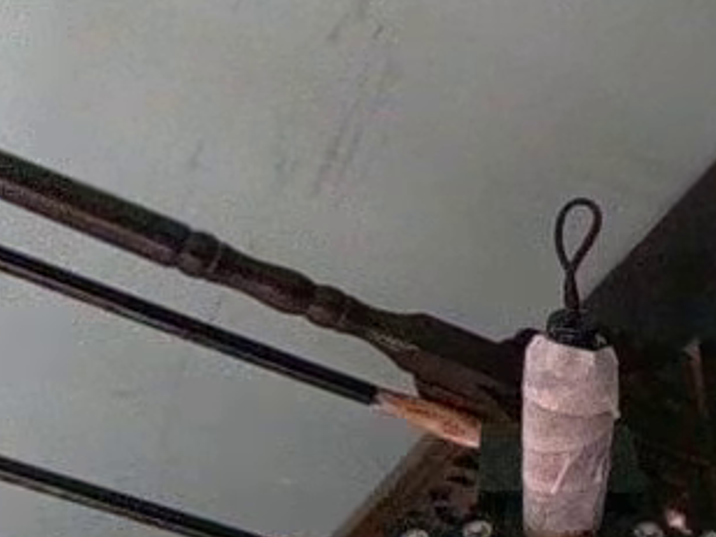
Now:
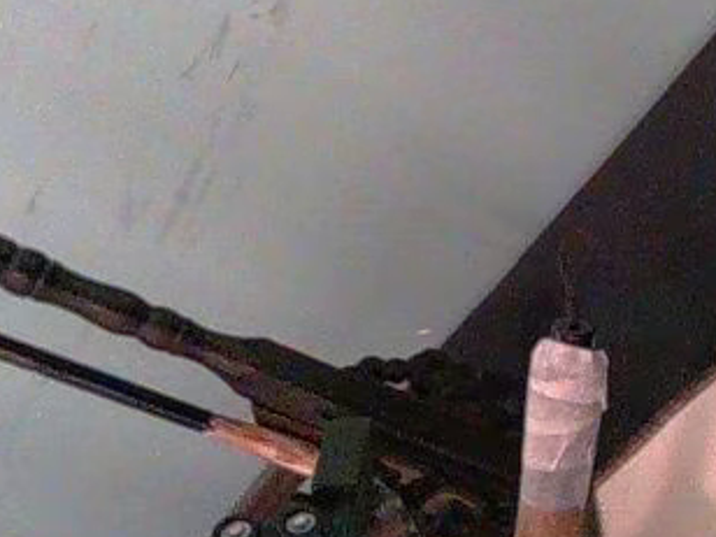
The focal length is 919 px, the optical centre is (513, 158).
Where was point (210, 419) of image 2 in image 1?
[375, 393]
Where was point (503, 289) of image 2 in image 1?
[651, 245]
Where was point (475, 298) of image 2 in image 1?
[622, 252]
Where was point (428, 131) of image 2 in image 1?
[575, 87]
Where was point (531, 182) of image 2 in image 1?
[681, 137]
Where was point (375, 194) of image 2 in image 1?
[521, 150]
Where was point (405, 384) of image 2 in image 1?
hidden
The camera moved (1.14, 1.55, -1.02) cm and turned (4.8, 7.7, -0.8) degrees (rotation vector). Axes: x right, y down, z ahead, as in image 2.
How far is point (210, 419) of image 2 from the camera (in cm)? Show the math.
Same point in image 1: (375, 393)
Lens distortion: small
Without the rotation = (375, 393) rotated by (-4.8, -7.7, 0.8) degrees = (236, 483)
Disparity in y = 483 - 419 = 64 px
Pixels from centre = 483 - 158 = 325 px
Depth = (focal length × move down - pixels from centre × move ahead) / disparity = (919 × 1.55 - 325 × (-1.02)) / 64 = (1424.45 - (-331.5)) / 64 = 1755.95 / 64 = 27.4 cm
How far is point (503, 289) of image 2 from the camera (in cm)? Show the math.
Same point in image 1: (651, 245)
Lens distortion: small
Without the rotation = (651, 245) rotated by (-4.8, -7.7, 0.8) degrees = (526, 323)
Disparity in y = 323 - 289 = 34 px
Pixels from centre = 323 - 158 = 165 px
Depth = (focal length × move down - pixels from centre × move ahead) / disparity = (919 × 1.55 - 165 × (-1.02)) / 34 = (1424.45 - (-168.3)) / 34 = 1592.75 / 34 = 46.8 cm
